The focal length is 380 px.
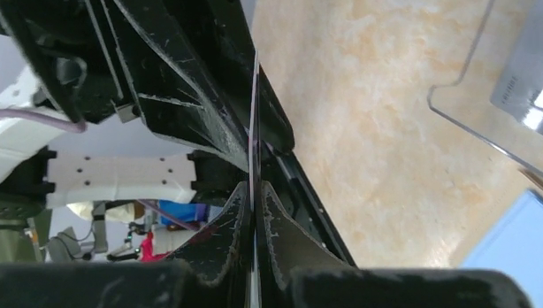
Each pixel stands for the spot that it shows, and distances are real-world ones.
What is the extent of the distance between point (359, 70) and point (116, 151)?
2.183 ft

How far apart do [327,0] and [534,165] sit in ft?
1.041

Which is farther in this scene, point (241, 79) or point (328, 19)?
point (328, 19)

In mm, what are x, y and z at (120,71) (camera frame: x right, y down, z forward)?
(-80, -44, 198)

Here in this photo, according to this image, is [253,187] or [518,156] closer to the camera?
[253,187]

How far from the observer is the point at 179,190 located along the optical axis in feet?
1.830

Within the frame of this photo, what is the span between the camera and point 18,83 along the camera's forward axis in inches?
13.39

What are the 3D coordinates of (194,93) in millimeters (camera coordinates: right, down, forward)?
(-35, -28, 173)

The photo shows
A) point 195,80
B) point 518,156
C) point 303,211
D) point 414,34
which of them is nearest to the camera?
point 195,80

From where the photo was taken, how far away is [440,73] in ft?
1.033

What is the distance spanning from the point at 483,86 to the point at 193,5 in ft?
0.707

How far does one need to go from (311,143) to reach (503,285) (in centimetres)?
50.5

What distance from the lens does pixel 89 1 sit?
7.14 inches

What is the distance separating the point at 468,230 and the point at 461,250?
19 millimetres

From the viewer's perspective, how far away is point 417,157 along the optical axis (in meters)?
0.346

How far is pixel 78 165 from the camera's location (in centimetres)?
49.5

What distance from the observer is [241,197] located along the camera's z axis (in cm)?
12.3

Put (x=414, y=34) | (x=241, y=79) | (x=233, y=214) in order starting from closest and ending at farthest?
(x=233, y=214)
(x=241, y=79)
(x=414, y=34)

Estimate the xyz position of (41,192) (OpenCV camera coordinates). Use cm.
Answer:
(-28.1, 4.7, 46.1)

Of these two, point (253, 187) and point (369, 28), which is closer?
point (253, 187)

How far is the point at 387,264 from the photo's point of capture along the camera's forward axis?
1.295 feet

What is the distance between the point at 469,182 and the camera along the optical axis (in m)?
0.296

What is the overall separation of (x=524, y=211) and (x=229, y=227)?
0.232m
